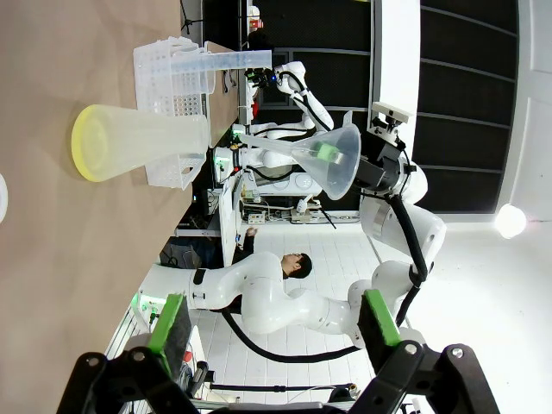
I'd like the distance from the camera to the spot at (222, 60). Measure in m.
0.5
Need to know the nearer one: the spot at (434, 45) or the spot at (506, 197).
spot at (434, 45)
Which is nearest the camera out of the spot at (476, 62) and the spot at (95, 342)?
spot at (95, 342)
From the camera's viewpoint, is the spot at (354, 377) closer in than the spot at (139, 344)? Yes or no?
no
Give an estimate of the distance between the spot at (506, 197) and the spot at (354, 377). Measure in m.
4.5
